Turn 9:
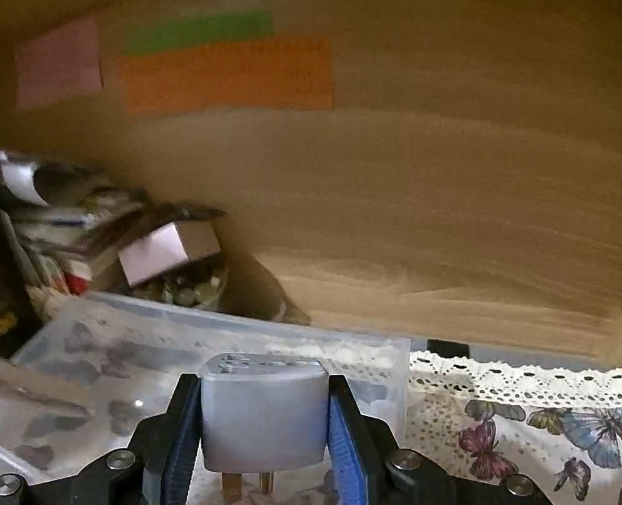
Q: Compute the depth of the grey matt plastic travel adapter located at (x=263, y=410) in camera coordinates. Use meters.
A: 0.095
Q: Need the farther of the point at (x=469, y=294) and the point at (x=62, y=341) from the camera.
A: point at (x=469, y=294)
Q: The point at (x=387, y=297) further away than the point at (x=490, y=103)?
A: Yes.
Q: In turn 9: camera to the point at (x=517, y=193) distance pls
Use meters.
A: 0.297
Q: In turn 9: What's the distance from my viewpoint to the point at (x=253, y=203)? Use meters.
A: 0.363
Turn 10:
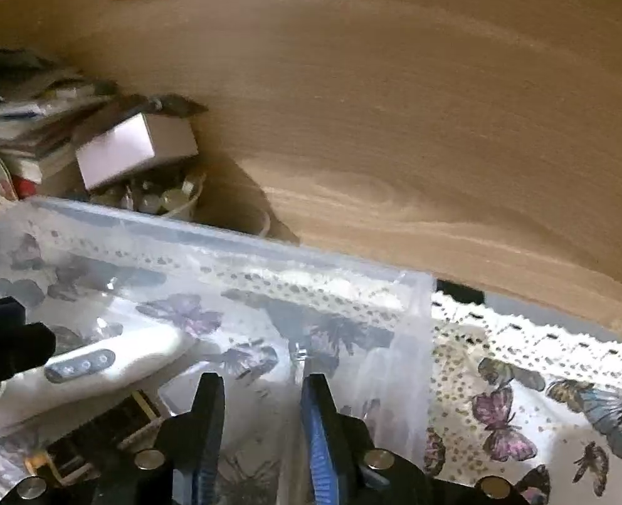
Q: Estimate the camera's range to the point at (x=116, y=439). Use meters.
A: 0.154
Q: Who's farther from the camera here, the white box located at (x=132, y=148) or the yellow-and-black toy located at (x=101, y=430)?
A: white box
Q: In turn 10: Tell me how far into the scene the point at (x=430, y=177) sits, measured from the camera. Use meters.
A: 0.284
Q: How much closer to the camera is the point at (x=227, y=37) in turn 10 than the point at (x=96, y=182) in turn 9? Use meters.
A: 0.108
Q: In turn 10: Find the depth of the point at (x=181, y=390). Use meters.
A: 0.196
